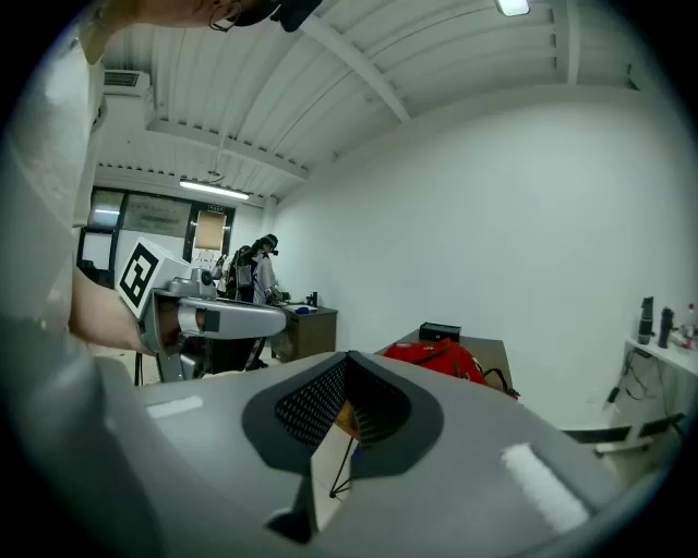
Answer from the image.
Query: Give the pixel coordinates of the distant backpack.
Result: [436, 358]
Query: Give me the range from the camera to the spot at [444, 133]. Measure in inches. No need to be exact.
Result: 42 in
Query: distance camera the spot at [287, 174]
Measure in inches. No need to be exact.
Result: 94 in
